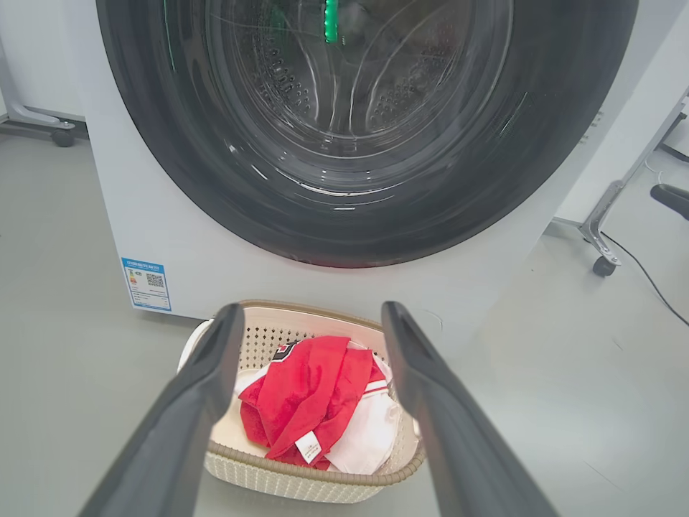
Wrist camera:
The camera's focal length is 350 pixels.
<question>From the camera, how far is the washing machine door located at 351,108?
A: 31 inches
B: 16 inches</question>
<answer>B</answer>
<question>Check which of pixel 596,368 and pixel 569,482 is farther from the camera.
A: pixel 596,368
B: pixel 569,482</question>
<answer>A</answer>
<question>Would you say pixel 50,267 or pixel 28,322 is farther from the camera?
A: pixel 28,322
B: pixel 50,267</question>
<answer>B</answer>
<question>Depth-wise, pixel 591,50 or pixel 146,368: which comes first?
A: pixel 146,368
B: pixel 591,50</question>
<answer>B</answer>
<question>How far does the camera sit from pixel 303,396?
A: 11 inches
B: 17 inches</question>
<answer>B</answer>
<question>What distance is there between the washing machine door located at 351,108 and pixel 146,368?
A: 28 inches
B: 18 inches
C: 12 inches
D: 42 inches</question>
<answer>B</answer>
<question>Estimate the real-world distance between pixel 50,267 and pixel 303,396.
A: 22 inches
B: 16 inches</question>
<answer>A</answer>
